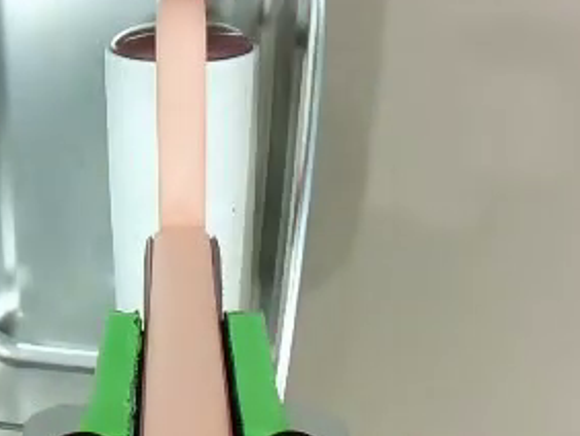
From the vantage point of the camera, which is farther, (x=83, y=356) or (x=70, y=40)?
(x=83, y=356)

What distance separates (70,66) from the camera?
239 mm

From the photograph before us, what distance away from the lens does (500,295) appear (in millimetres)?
284

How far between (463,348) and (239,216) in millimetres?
128

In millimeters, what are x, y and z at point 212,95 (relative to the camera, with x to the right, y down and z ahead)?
(-20, -31, 188)

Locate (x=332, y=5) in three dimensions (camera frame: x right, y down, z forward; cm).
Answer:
(1.5, -7.0, 23.9)

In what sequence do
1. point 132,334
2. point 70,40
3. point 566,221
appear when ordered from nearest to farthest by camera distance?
point 132,334, point 70,40, point 566,221

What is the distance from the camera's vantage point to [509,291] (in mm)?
283

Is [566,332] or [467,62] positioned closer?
[467,62]

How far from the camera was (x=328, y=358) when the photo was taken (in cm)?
28.9

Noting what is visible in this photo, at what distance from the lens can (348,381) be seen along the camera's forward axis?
0.294m

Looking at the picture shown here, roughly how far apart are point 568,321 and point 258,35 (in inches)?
6.68

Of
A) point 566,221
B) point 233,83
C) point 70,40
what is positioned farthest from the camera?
point 566,221

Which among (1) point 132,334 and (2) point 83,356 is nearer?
(1) point 132,334

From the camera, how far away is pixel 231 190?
20.4cm

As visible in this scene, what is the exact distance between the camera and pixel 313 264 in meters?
0.273

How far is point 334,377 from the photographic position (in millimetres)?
293

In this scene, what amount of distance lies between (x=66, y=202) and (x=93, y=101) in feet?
0.128

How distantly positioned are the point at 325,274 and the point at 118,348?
14.6cm

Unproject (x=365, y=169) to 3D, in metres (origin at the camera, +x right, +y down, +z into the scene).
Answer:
(0.027, -0.017, 0.261)

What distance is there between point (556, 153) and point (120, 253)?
0.160 meters

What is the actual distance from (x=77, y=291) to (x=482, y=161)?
157 millimetres

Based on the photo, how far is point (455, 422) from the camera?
306mm
